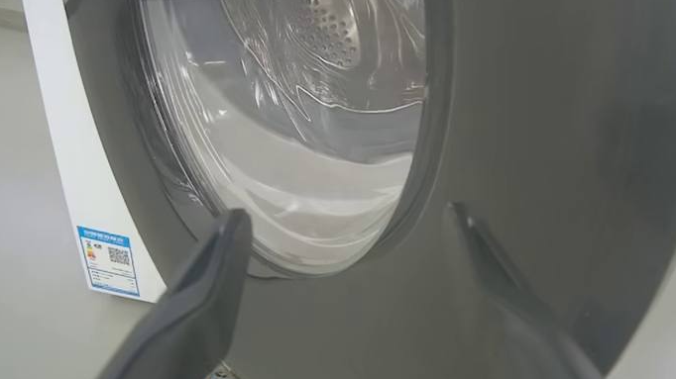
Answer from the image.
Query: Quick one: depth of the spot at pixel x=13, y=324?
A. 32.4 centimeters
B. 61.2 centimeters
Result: B.
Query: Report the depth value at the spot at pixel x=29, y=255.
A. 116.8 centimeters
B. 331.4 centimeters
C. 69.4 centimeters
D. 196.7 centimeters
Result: C.
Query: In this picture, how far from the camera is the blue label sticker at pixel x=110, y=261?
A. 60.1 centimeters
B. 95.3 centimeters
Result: A.
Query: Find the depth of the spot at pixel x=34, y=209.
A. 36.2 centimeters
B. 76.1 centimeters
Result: B.
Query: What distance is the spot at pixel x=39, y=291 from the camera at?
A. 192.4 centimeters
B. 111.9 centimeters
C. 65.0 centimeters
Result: C.
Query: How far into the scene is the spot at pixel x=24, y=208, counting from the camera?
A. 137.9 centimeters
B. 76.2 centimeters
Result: B.
